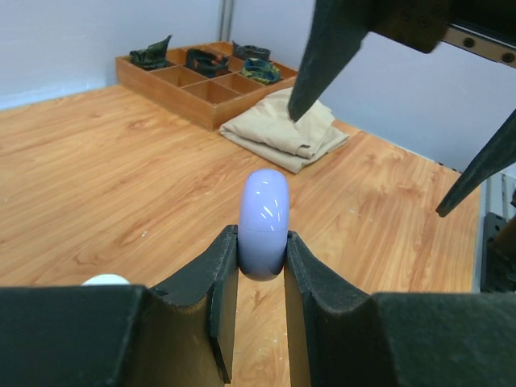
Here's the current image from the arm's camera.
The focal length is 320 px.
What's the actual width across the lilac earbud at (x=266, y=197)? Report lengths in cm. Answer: About 1.9 centimeters.
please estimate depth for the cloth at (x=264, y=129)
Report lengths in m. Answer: The camera is 0.554 meters from the cloth at (x=264, y=129).
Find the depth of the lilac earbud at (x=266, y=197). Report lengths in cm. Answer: 12.5 centimeters or so.
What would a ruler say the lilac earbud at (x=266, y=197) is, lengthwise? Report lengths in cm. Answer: About 4.6 centimeters.
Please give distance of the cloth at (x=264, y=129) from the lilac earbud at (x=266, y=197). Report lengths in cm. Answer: About 44.5 centimeters.
